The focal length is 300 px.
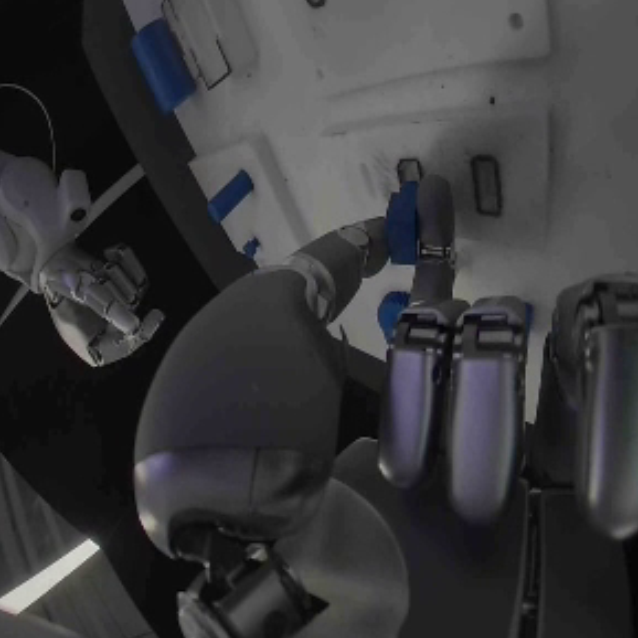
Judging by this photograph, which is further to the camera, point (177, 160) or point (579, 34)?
point (177, 160)

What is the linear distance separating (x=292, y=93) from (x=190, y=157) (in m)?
0.25

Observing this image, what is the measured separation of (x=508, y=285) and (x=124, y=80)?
548 millimetres

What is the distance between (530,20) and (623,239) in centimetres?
8.1

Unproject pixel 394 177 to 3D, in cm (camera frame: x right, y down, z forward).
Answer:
(3.6, -5.6, 14.0)

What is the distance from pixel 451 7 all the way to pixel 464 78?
0.03m

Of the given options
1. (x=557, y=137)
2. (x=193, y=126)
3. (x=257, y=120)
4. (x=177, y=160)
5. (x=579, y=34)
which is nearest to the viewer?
(x=579, y=34)

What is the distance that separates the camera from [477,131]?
93mm

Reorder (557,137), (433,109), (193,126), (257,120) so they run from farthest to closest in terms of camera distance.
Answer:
1. (193,126)
2. (257,120)
3. (433,109)
4. (557,137)

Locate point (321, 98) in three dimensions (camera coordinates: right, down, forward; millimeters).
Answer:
(-2, -96, 147)

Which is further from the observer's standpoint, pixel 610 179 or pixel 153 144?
pixel 153 144

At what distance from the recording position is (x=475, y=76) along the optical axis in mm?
87

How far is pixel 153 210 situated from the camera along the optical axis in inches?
57.38

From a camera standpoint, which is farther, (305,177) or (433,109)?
(305,177)

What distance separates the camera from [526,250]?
0.12 metres

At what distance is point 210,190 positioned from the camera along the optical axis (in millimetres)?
310

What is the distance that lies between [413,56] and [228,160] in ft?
0.62

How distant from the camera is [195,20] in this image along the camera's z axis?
14.5 cm

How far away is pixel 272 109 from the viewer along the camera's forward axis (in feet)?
0.59

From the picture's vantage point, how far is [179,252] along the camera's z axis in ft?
4.83

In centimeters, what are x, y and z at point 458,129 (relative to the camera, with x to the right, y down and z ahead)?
(5.3, -5.9, 9.9)

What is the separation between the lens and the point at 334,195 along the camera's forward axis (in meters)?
0.20

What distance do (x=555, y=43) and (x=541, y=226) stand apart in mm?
59
